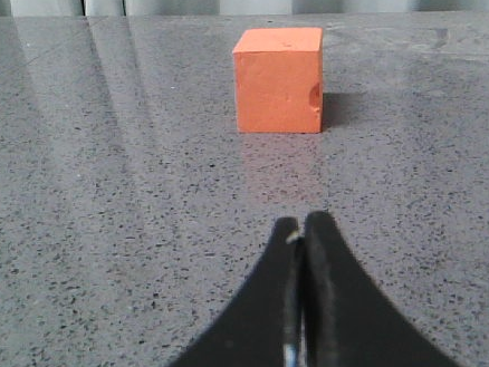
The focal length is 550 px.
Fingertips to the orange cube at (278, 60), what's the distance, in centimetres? 26.5
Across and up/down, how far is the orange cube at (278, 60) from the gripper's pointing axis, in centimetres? left 2.0, then down 3.1
